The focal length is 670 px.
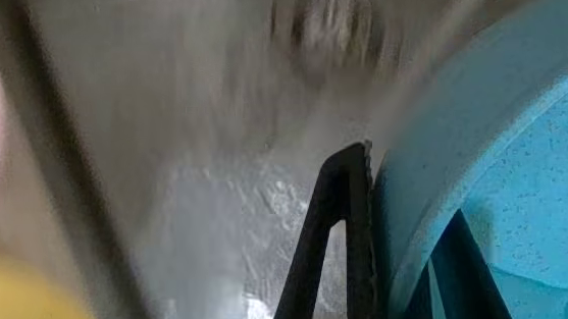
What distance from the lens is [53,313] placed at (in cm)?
28.2

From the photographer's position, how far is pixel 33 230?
305 millimetres

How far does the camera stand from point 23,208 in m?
0.305

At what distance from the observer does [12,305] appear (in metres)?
0.282

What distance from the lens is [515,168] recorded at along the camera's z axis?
0.503 ft

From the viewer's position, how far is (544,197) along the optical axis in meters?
0.157
